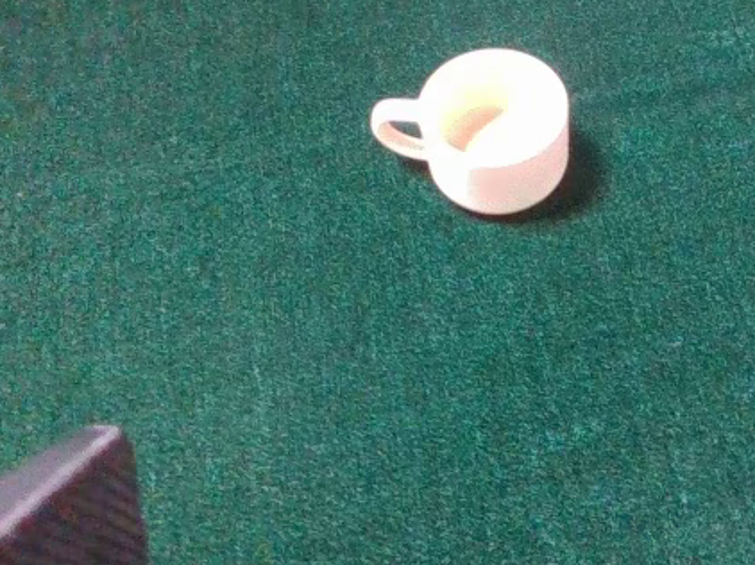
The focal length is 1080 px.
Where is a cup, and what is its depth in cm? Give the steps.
Position in the image: (494, 133)
Edge pixels: (430, 77), (561, 183)
Span in pixels = √((561 − 430)² + (183 − 77)²) = 169 px
Actual span ≈ 6.5 cm
Distance = focal length × actual span ÷ span in pixels = 1080 × 6.5 ÷ 169 = 41.5 cm
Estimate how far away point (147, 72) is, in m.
0.478
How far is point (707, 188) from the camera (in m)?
0.430
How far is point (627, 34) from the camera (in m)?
0.478
